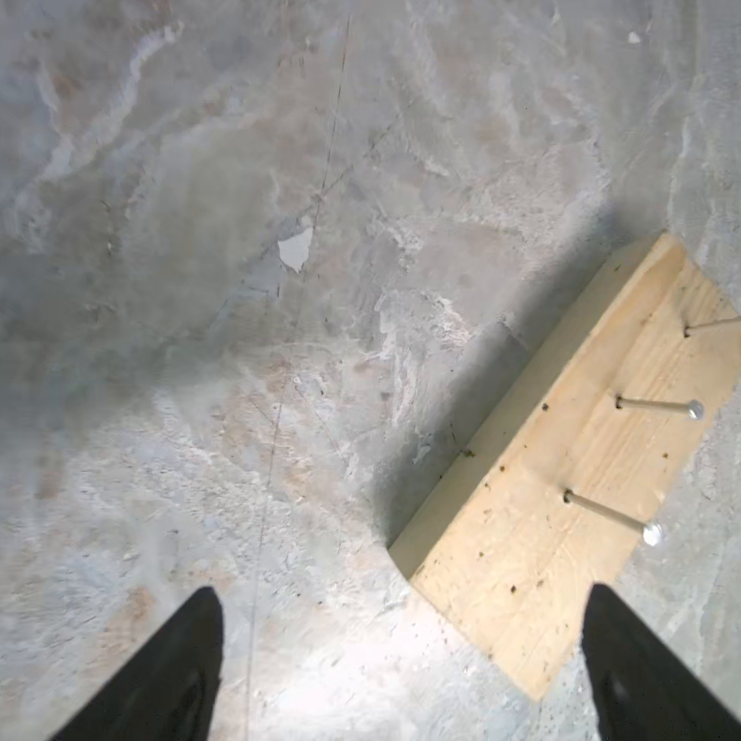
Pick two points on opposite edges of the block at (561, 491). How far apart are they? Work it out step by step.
Actual size ~ 19.6 cm
Opposite edges: (459, 630), (714, 285)
Size in pixels = sqrt((714 - 459)**2 + (630 - 285)**2) = 429 px
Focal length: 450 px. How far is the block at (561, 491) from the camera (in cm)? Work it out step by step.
Depth = focal length * actual size / size in pixels = 450 * 19.6 / 429 = 20.6 cm
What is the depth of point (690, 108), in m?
0.283
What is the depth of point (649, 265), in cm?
21.9
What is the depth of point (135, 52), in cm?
20.7
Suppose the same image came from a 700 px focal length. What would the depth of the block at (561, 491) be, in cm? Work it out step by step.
Depth = focal length * actual size / size in pixels = 700 * 19.6 / 429 = 32.0 cm
